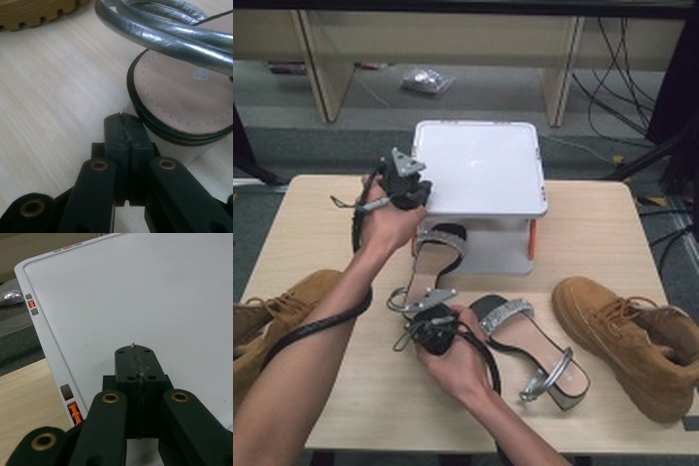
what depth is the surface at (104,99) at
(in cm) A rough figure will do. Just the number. 15
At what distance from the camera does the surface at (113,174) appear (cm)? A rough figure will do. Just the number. 7
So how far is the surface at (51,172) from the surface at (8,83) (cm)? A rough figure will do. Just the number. 8
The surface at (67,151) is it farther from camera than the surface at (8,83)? no
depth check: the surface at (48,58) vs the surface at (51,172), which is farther surface at (48,58)
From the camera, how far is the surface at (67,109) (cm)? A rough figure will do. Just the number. 14
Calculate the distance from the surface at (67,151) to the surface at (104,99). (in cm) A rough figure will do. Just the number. 4
